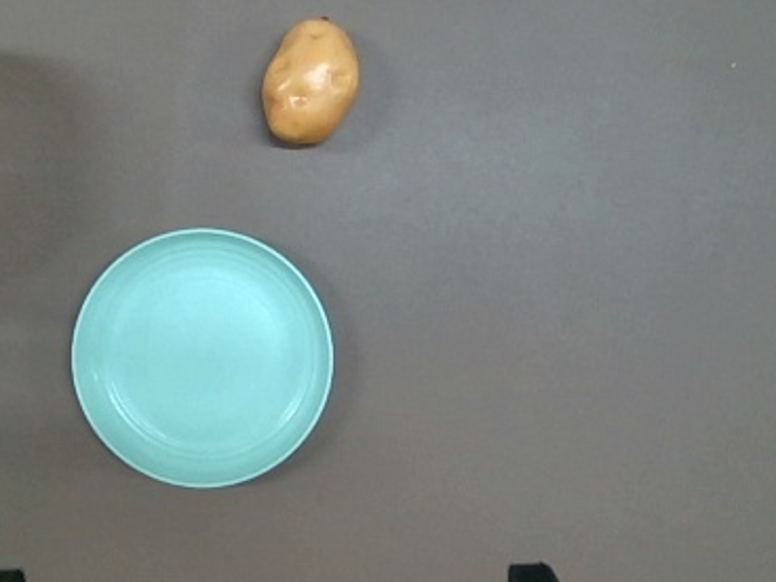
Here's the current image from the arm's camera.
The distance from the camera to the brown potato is 577 mm.
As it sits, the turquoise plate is 18 mm tall.
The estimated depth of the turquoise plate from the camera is 635 mm.
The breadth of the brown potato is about 66 mm.
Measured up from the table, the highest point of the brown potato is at 57 mm.
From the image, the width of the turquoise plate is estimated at 198 mm.
